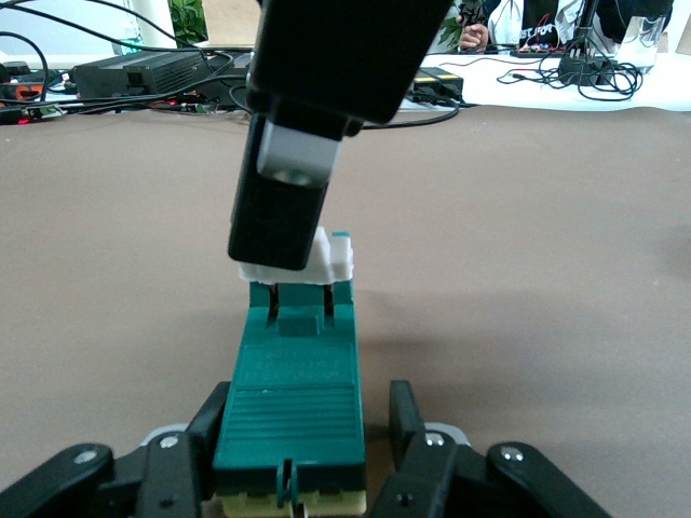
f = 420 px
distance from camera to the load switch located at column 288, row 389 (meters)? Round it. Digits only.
0.14
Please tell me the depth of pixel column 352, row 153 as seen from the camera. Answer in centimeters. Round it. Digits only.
43
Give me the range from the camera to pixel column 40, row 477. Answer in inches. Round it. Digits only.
4
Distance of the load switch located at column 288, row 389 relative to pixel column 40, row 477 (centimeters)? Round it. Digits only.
7
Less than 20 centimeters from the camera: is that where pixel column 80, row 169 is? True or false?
False
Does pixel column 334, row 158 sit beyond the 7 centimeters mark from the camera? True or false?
True
